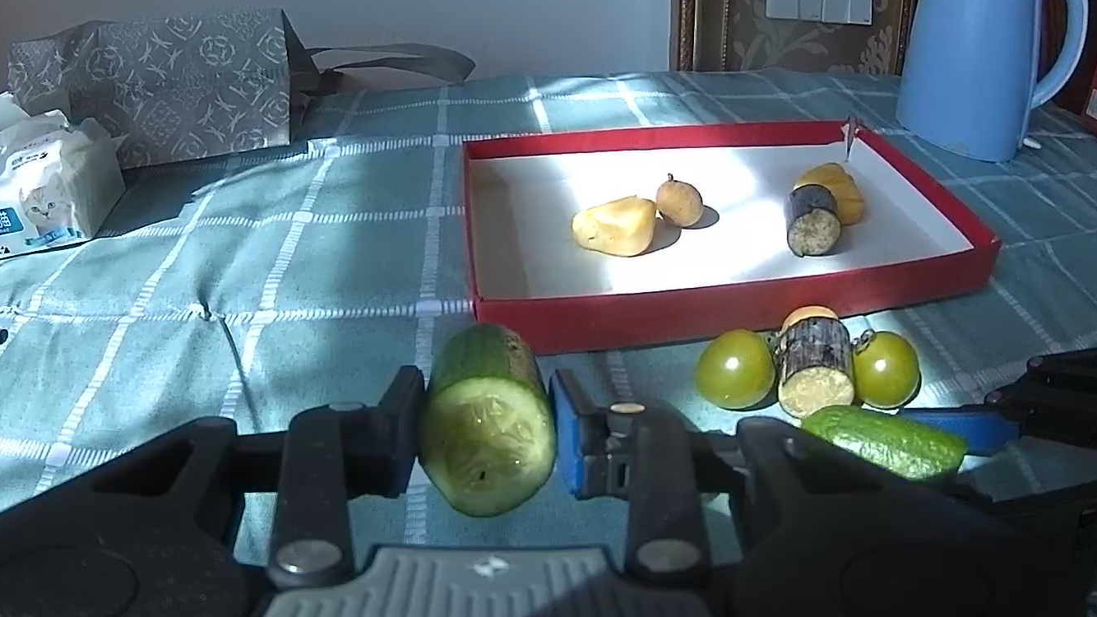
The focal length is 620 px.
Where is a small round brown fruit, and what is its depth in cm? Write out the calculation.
Pixel: (680, 204)
Edge pixels: (657, 191), (702, 215)
Size in pixels = √((702 - 657)² + (215 - 191)²) = 51 px
Actual size ≈ 3.1 cm
Distance from the camera = focal length · actual size / size in pixels = 620 · 3.1 / 51 = 37.7 cm
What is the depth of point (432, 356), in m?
0.282
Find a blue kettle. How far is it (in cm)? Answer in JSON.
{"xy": [972, 85], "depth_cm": 43.5}
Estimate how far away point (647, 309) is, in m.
0.264
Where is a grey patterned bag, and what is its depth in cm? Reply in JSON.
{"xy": [228, 81], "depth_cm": 48.5}
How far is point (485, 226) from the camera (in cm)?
37.7
